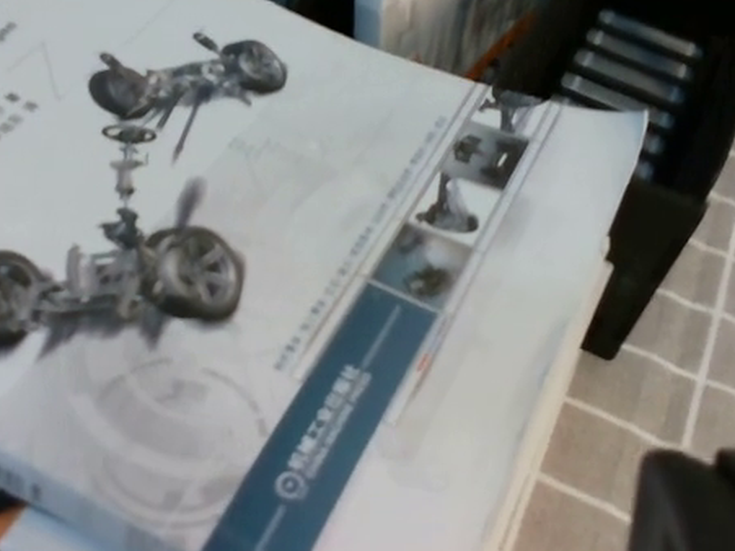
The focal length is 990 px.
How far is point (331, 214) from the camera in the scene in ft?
0.932

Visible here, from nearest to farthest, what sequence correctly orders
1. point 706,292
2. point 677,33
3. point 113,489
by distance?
point 113,489, point 706,292, point 677,33

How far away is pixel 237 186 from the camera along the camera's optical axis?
28.5cm

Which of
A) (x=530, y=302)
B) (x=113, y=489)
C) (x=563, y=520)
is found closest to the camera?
(x=113, y=489)

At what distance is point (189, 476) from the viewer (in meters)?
0.224

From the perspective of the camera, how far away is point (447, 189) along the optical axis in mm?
297

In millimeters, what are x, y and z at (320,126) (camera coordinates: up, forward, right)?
(47, 308, -15)

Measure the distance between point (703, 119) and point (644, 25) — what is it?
0.375 feet

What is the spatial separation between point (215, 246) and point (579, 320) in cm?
10.1

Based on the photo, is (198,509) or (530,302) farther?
(530,302)

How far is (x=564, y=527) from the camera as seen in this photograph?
1.195 feet

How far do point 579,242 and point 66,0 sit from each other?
184 mm

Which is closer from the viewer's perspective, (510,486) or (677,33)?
(510,486)

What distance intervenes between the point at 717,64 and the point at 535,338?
37.0 cm

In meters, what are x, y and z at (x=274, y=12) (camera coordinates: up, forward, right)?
(0.092, 0.341, -0.032)

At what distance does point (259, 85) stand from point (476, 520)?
0.158 meters

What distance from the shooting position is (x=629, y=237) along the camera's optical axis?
364 mm

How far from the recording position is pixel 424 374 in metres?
0.252

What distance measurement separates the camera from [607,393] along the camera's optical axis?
408 mm

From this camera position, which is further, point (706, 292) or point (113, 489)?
point (706, 292)

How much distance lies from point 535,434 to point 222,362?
80 millimetres

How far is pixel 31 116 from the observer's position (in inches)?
11.32

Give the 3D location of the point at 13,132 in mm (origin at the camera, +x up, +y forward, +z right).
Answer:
(41, 282, -102)
